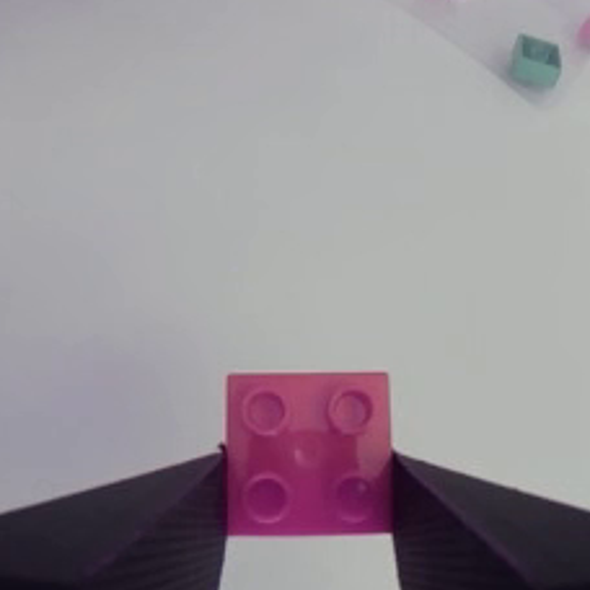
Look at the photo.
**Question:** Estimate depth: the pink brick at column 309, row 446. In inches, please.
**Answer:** approx. 4 in

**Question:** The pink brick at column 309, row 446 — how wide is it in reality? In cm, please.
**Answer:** approx. 3 cm

